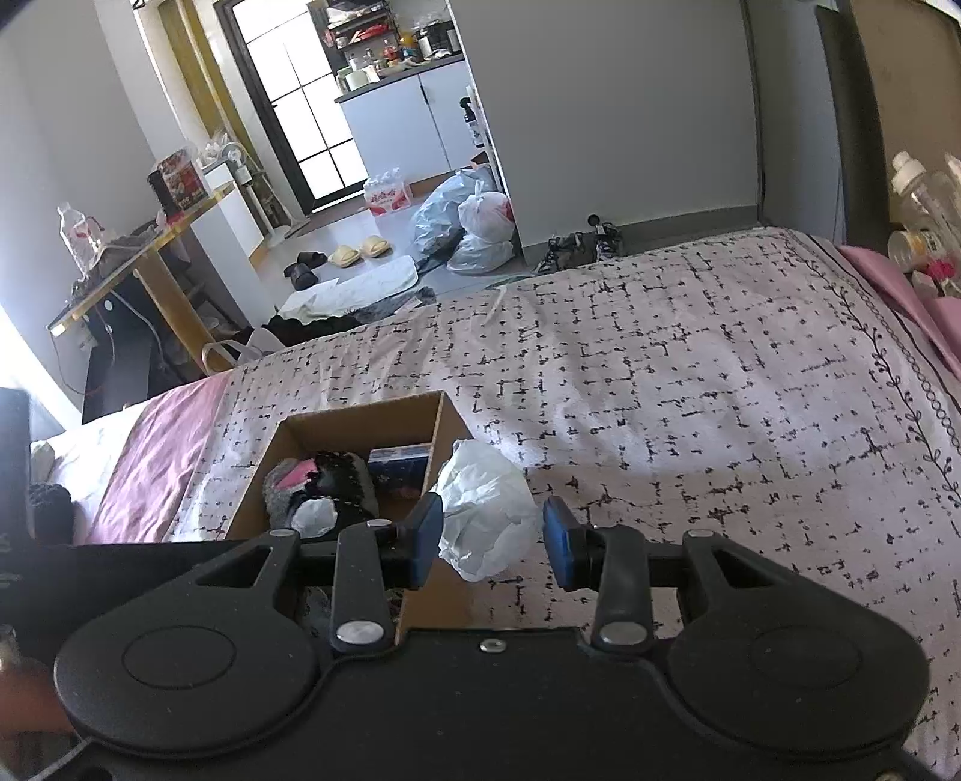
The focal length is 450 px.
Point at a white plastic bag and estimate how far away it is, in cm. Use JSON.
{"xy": [485, 215], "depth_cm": 142.9}
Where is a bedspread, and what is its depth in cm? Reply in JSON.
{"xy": [736, 386], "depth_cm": 36.0}
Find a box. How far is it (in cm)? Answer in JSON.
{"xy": [358, 429], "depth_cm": 34.1}
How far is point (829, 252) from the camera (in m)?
0.450
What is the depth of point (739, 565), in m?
0.074
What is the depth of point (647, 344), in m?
0.434
